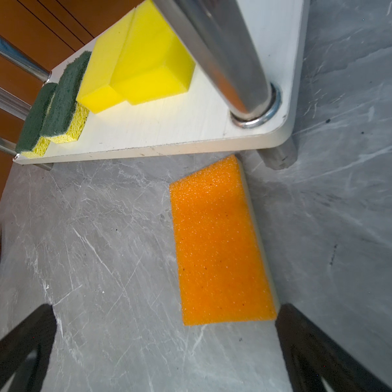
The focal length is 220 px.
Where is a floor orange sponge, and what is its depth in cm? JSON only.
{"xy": [219, 251], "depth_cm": 16.7}
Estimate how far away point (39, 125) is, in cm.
32.9
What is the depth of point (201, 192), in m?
0.193
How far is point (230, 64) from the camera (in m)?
0.100
